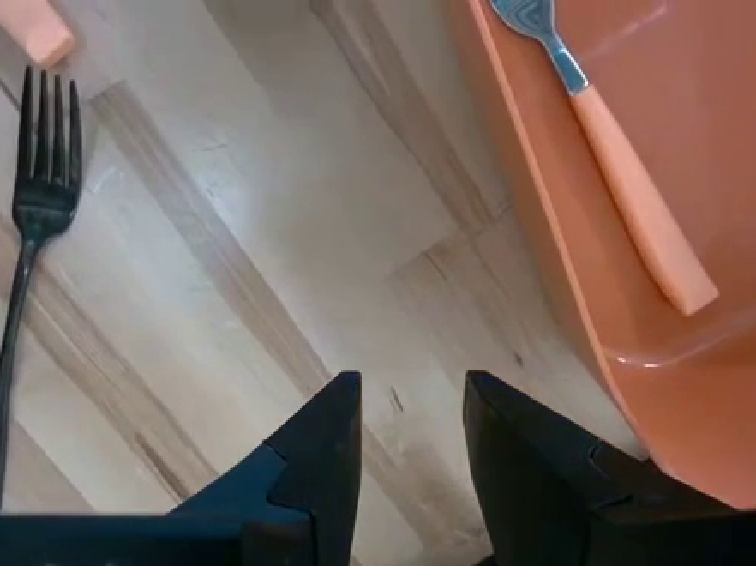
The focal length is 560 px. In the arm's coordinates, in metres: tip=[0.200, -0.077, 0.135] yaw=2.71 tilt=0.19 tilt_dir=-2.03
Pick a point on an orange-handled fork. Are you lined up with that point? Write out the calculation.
Orange-handled fork: at (616, 155)
Where the gripper would land: (395, 295)
Offset right in the picture ≈ 0.093 m
Offset up in the picture ≈ 0.061 m
Picture right, in the arm's axes = (cos(yaw), sin(yaw)) = (cos(2.71), sin(2.71)) = (-0.908, 0.418)
Picture up, in the arm's axes = (-sin(yaw), cos(yaw)) = (-0.418, -0.908)
Move = offset right · picture right + offset up · picture up = 0.093 · (-0.908, 0.418) + 0.061 · (-0.418, -0.908) = (-0.110, -0.017) m
Target = tip + move = (0.200, -0.077) + (-0.110, -0.017) = (0.090, -0.094) m
Length of the move = √((-0.110)² + (-0.017)²) = 0.111 m
Lined up (within 0.02 m)? 0.111 ≥ 0.02, so no
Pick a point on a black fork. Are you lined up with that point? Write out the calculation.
Black fork: at (23, 258)
Where the gripper would land: (395, 295)
Offset right in the picture ≈ -0.159 m
Offset up in the picture ≈ 0.017 m
Picture right, in the arm's axes = (cos(yaw), sin(yaw)) = (cos(2.71), sin(2.71)) = (-0.908, 0.418)
Picture up, in the arm's axes = (-sin(yaw), cos(yaw)) = (-0.418, -0.908)
Move = offset right · picture right + offset up · picture up = -0.159 · (-0.908, 0.418) + 0.017 · (-0.418, -0.908) = (0.137, -0.082) m
Target = tip + move = (0.200, -0.077) + (0.137, -0.082) = (0.337, -0.159) m
Length of the move = √(0.137² + (-0.082)²) = 0.160 m
Lined up (within 0.02 m)? 0.160 ≥ 0.02, so no
